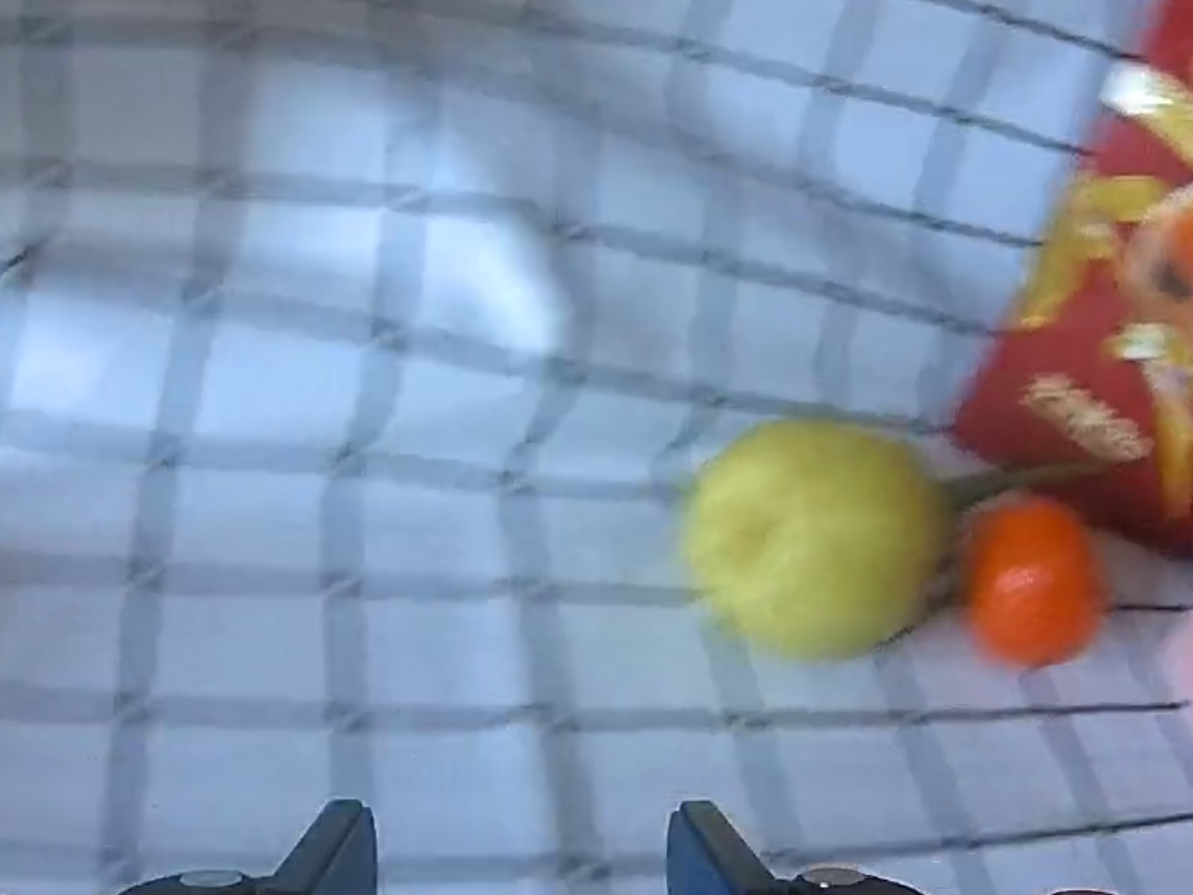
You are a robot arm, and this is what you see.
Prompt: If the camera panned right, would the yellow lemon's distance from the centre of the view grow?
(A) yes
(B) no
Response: B

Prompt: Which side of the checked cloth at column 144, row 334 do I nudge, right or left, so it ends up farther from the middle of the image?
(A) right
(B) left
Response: A

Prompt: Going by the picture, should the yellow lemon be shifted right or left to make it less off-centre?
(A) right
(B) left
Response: B

